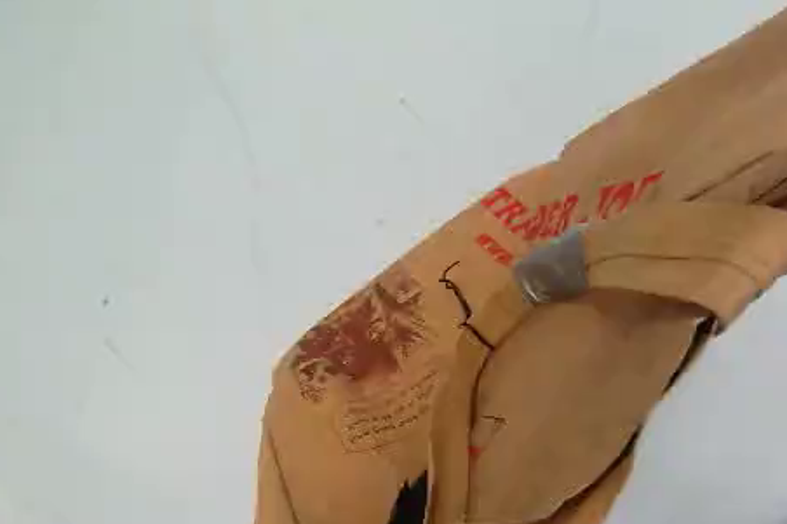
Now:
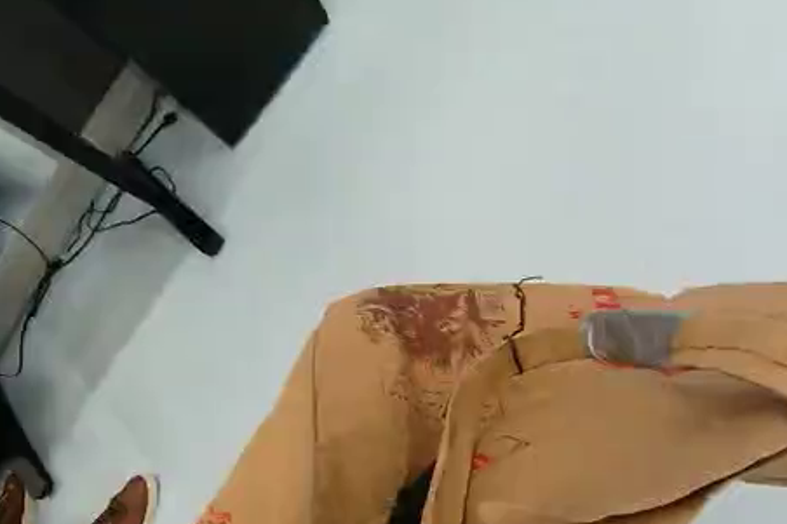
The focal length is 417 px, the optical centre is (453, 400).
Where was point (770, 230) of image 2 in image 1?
out of view
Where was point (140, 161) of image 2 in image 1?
out of view
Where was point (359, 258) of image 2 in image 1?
[118, 64]
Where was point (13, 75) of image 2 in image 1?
out of view
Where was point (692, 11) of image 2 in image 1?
out of view
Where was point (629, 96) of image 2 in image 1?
out of view
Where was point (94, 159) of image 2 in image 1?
out of view
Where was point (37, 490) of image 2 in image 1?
out of view
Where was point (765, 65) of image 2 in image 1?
out of view
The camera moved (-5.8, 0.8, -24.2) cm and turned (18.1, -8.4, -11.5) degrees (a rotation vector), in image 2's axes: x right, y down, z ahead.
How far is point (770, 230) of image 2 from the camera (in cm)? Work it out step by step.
In image 1: out of view, so can't triangulate
Depth ≈ 70.5 cm
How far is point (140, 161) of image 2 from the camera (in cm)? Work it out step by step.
In image 1: out of view, so can't triangulate
Depth ≈ 125.2 cm
